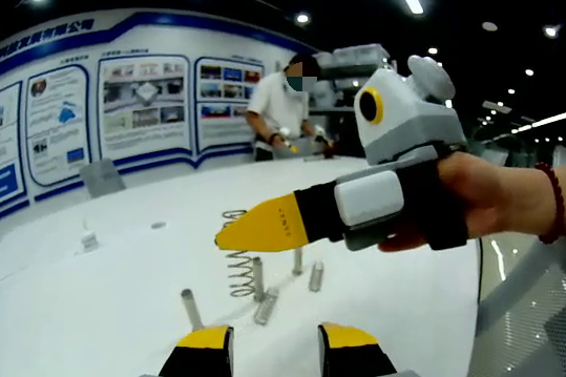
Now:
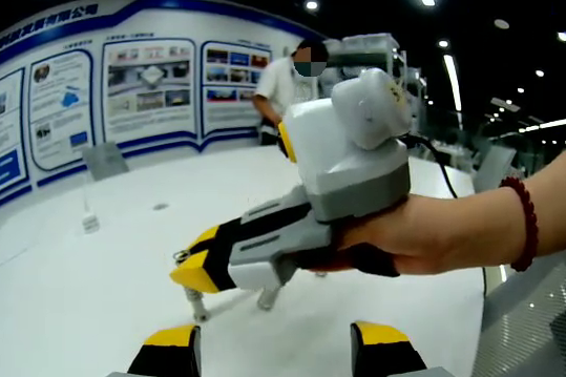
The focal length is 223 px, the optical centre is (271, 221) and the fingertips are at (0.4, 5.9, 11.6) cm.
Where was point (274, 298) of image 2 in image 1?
[269, 313]
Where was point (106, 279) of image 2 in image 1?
[108, 298]
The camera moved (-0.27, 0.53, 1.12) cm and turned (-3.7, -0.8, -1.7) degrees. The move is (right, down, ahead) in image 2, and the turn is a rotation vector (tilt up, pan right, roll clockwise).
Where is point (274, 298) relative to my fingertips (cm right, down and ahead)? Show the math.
Match in image 1: (269, 313)
Lens distortion: small
Without the rotation = (269, 313) rotated by (3.7, 0.8, 1.7) degrees = (270, 297)
Parallax in x = 270 - 274 = -4 px, too small to triangulate
Depth: about 23.3 cm
Right of the camera: about 0.4 cm
Down from the camera: about 8.3 cm
From the fingertips = (right, down, depth) - fingertips = (0.4, 8.3, 23.3) - (0.4, 5.9, 11.6) = (0.0, 2.4, 11.7) cm
Would the fingertips close on that exact spot? no
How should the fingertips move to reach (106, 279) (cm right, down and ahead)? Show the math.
Match in image 1: (108, 298)
Lens distortion: too large to triangulate
Depth: about 24.1 cm
Right of the camera: about -23.0 cm
Down from the camera: about 8.1 cm
From the fingertips = (right, down, depth) - fingertips = (-23.0, 8.1, 24.1) - (0.4, 5.9, 11.6) = (-23.4, 2.2, 12.5) cm
Would the fingertips close on that exact spot? no
